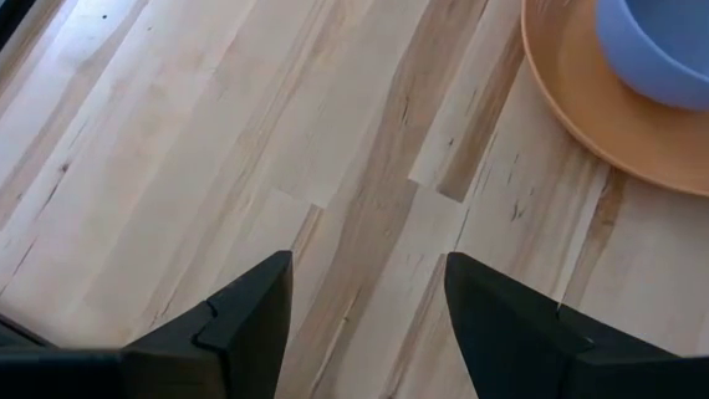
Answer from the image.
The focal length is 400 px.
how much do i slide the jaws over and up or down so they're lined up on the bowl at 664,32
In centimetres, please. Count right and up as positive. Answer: [23.8, 7.4]
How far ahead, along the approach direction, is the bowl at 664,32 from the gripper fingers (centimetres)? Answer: 23.6
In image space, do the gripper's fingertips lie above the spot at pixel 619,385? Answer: yes
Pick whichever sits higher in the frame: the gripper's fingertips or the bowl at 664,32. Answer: the bowl at 664,32
